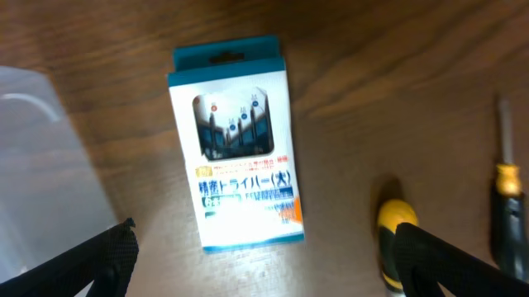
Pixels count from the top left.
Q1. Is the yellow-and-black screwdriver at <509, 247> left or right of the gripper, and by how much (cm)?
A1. right: 19 centimetres

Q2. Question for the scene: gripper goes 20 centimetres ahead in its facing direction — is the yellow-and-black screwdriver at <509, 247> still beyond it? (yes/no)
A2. no

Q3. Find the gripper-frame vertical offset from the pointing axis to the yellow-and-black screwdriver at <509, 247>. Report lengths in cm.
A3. down: 9 centimetres

